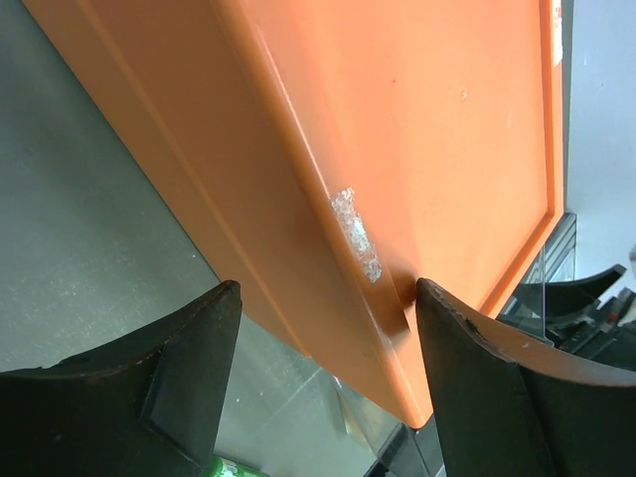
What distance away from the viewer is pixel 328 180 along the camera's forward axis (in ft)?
0.31

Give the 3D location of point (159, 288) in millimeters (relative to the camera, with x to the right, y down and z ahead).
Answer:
(-95, 29, 226)

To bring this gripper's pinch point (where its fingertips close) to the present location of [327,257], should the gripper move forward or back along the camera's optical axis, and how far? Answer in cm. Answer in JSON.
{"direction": "back", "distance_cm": 3.9}

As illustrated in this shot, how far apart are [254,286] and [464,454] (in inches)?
4.70

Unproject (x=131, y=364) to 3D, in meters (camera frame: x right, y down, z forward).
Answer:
(-0.036, 0.023, 0.072)

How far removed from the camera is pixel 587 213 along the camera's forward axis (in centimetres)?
73.6

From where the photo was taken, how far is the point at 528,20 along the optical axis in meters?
0.16

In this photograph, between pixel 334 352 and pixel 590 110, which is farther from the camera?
pixel 590 110

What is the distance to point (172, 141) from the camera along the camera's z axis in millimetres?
136

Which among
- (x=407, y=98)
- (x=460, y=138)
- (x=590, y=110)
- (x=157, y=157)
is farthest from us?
(x=590, y=110)

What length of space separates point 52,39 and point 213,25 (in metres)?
0.13

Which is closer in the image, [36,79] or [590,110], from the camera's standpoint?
[36,79]

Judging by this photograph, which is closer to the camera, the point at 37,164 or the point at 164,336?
the point at 164,336

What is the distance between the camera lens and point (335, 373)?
0.19m

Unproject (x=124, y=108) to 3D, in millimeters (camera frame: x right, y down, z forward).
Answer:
(-78, -51, 151)

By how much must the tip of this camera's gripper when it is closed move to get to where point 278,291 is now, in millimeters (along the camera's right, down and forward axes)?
(-20, 3, 16)

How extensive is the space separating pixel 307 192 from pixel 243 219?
49 mm

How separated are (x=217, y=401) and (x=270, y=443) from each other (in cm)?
23.3

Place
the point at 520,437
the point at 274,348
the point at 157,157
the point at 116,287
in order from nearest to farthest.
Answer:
the point at 520,437 → the point at 157,157 → the point at 116,287 → the point at 274,348

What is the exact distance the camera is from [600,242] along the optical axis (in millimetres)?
753

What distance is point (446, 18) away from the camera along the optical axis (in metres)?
0.12

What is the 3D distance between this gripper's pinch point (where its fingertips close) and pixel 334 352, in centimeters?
3.5

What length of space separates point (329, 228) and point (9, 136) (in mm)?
156

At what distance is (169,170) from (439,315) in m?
0.12

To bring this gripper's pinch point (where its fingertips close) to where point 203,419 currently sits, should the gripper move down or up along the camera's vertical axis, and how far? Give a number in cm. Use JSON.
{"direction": "down", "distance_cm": 3.1}

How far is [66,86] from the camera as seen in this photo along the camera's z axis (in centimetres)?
17.4

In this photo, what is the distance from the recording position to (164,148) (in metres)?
0.15
